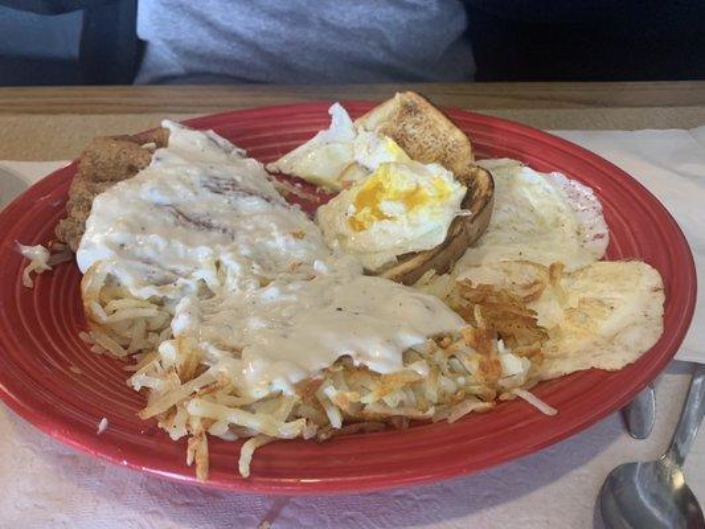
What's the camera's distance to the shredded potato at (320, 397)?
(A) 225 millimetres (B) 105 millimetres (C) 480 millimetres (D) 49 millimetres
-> (C) 480 millimetres
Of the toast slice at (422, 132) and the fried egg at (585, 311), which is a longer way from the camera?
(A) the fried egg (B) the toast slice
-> (B) the toast slice
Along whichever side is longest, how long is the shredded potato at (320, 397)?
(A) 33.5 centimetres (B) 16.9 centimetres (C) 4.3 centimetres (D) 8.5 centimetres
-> (B) 16.9 centimetres
